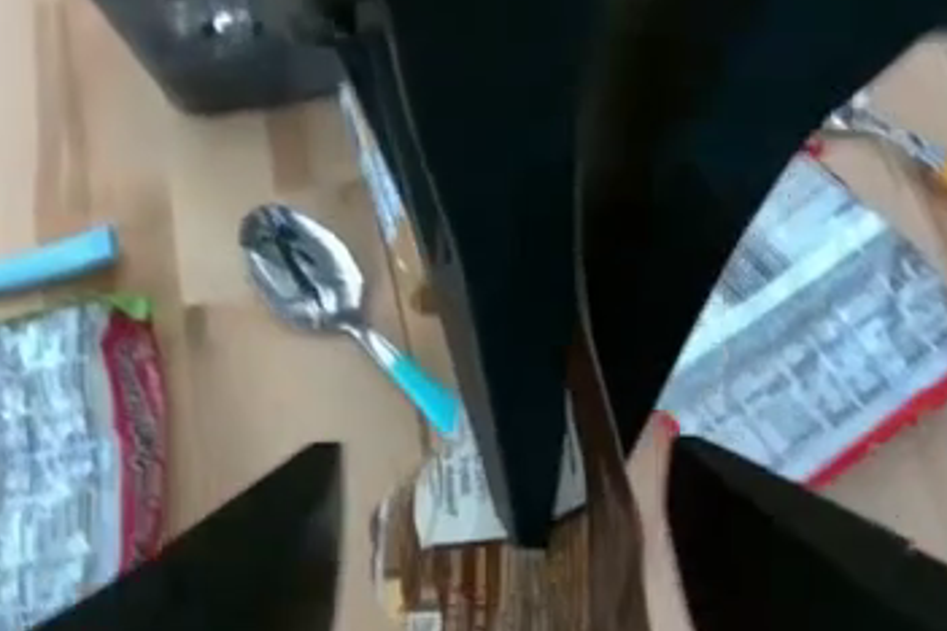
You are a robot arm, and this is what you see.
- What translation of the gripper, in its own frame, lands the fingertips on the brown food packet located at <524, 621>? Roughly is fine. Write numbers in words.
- Right by zero inches, then down by one inch, then forward by zero inches
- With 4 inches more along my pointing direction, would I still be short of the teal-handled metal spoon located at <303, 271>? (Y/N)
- Y
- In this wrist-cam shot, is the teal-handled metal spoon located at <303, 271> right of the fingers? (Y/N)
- N
